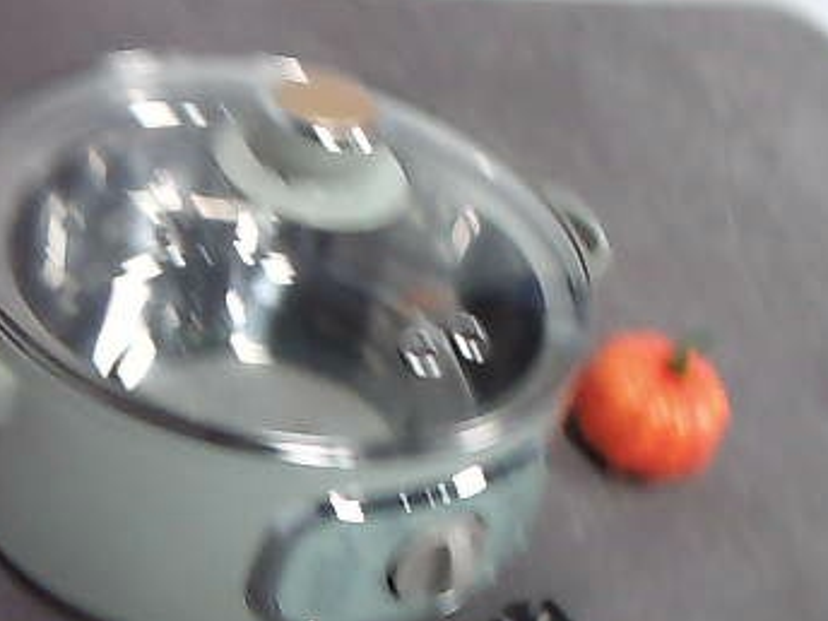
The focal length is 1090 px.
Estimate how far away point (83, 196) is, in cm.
43.0
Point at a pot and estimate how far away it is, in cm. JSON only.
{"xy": [268, 326], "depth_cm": 52.9}
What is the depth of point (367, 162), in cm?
38.5
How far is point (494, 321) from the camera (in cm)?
48.7
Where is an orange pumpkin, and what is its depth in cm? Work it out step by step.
Pixel: (648, 403)
Edge pixels: (625, 469), (678, 343)
Apparent size = √((678 − 625)² + (469 − 343)²) = 137 px
True size ≈ 7.6 cm
Distance from the camera = focal length × true size ÷ apparent size = 1090 × 7.6 ÷ 137 = 60.5 cm
